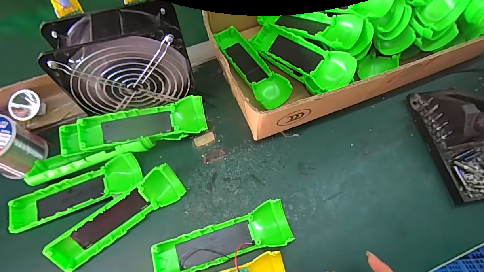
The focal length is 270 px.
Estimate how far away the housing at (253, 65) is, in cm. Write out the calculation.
Endpoints: (214, 33), (284, 103)
True size: about 15.1 cm
Size in pixels = sqrt((284 - 214)^2 + (103 - 33)^2) = 99 px
Distance = focal length * true size / size in pixels = 270 * 15.1 / 99 = 41.2 cm
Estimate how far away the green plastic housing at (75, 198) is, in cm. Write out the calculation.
Endpoints: (8, 221), (140, 166)
True size: about 18.6 cm
Size in pixels = sqrt((140 - 8)^2 + (221 - 166)^2) = 143 px
Distance = focal length * true size / size in pixels = 270 * 18.6 / 143 = 35.1 cm
